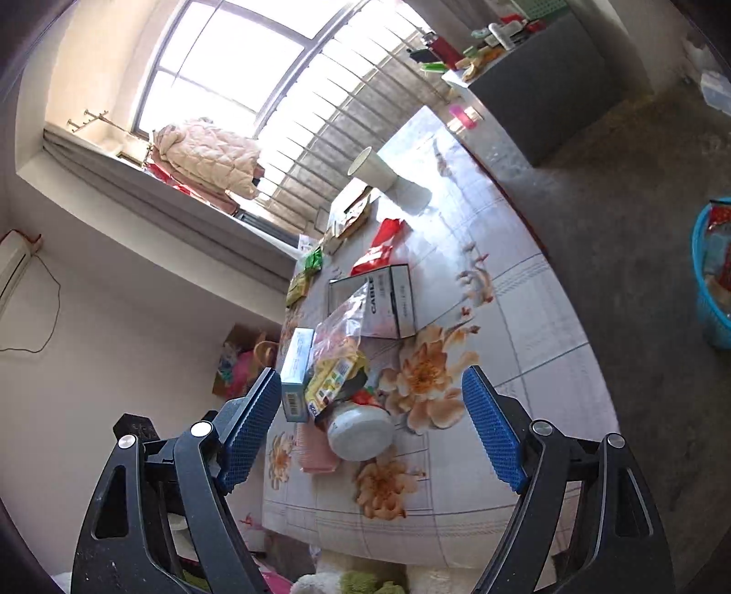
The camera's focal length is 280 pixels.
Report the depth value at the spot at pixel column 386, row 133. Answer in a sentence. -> Measured from the camera, the spot at pixel column 386, row 133 is 198 centimeters away.
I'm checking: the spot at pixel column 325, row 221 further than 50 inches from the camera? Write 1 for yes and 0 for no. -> 1
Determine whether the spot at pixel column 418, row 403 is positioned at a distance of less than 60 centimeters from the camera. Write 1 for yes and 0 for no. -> 1
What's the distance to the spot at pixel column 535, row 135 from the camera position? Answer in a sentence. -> From the lens, the spot at pixel column 535, row 135 is about 73 centimeters away.
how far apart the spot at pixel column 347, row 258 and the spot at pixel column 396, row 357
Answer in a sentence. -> Measured in 3D, the distance from the spot at pixel column 347, row 258 to the spot at pixel column 396, row 357 is 30 centimeters.
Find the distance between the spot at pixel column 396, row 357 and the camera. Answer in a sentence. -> Along the camera's viewing axis, the spot at pixel column 396, row 357 is 33 centimeters out.
